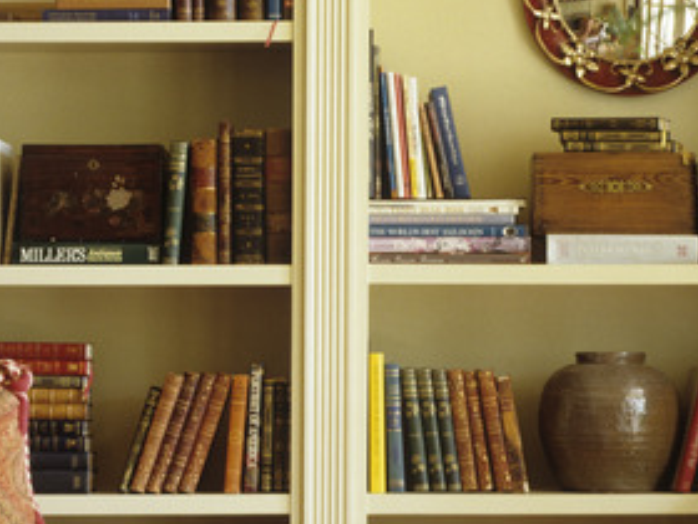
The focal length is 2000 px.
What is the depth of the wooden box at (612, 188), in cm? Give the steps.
Opposite edges: (530, 193), (694, 192)
Real span ≈ 30.4 cm
Span in pixels = sqrt((694 - 530)^2 + (193 - 192)^2) = 164 px
Depth = focal length * real span / span in pixels = 2000 * 30.4 / 164 = 370.7 cm
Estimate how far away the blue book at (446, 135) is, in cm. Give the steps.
Opposite edges: (435, 86), (461, 199)
Real span ≈ 21.8 cm
Span in pixels = sqrt((461 - 435)^2 + (199 - 86)^2) = 116 px
Depth = focal length * real span / span in pixels = 2000 * 21.8 / 116 = 375.9 cm
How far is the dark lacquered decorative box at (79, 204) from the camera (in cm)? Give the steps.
Opposite edges: (13, 203), (166, 203)
Real span ≈ 28.7 cm
Span in pixels = 166 - 13 = 153 px
Depth = focal length * real span / span in pixels = 2000 * 28.7 / 153 = 375.2 cm
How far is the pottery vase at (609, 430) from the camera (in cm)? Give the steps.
Opposite edges: (538, 421), (679, 421)
Real span ≈ 25.6 cm
Span in pixels = 679 - 538 = 141 px
Depth = focal length * real span / span in pixels = 2000 * 25.6 / 141 = 363.1 cm
